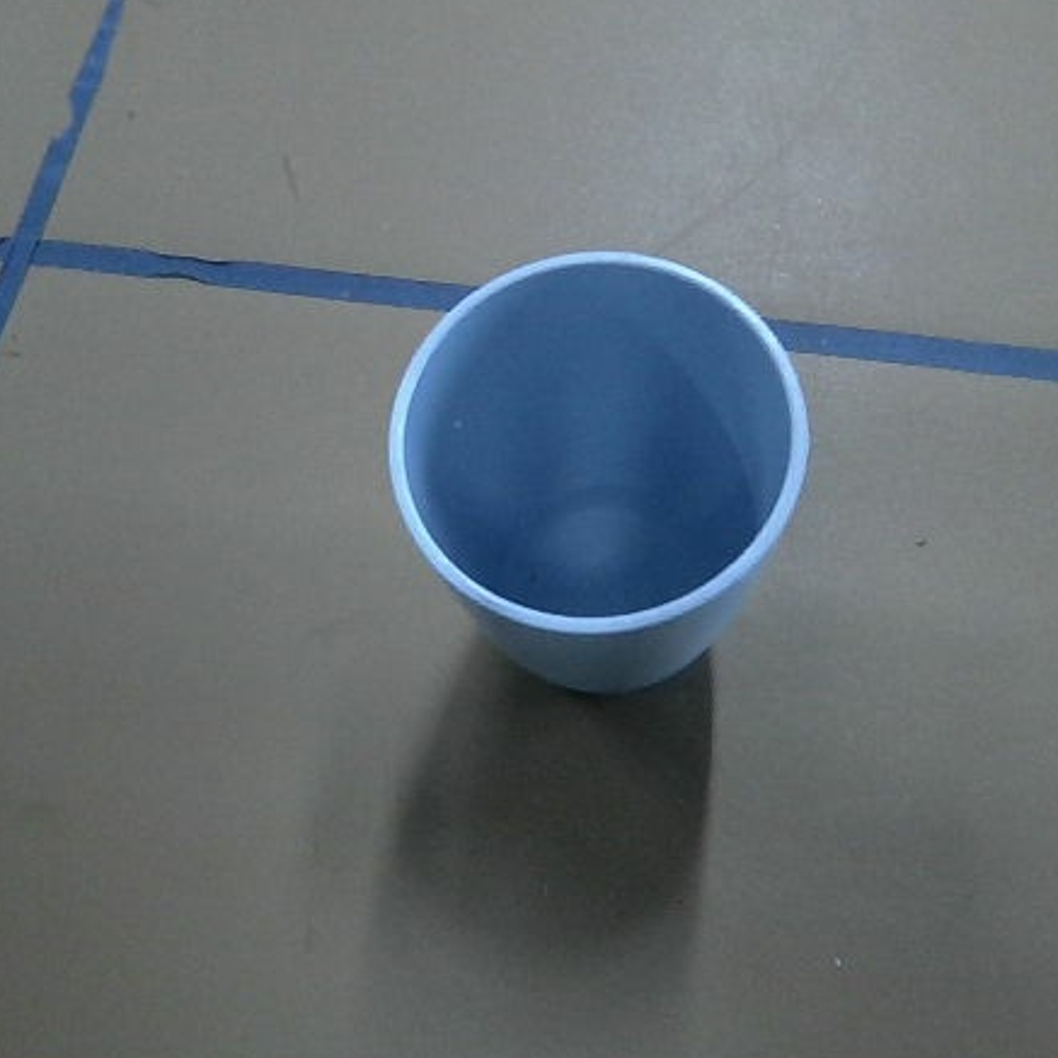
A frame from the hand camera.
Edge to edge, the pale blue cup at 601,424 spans 7.9 centimetres.
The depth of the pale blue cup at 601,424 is 27.8 centimetres.
